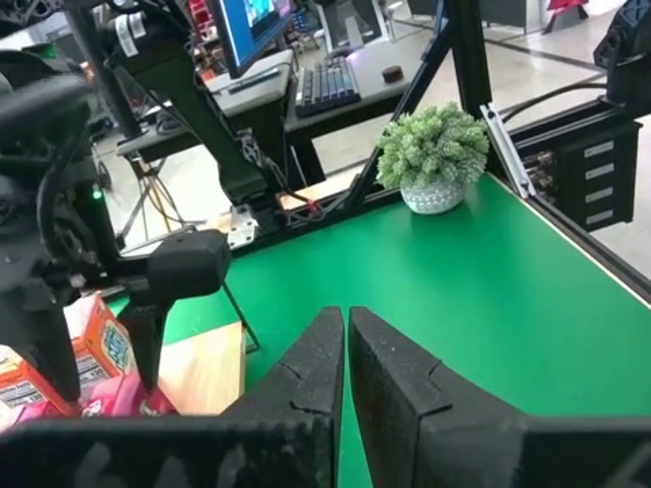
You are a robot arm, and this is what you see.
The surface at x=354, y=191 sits 72 centimetres from the camera.
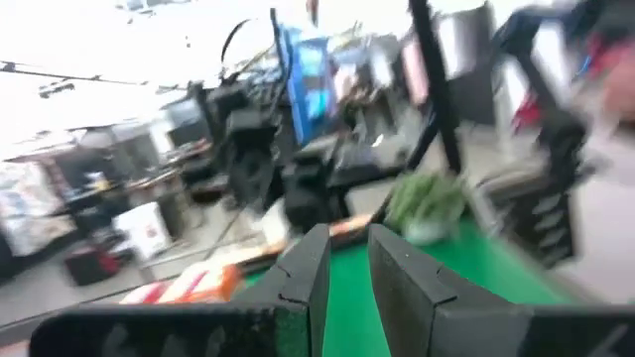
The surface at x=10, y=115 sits 455 centimetres from the camera.
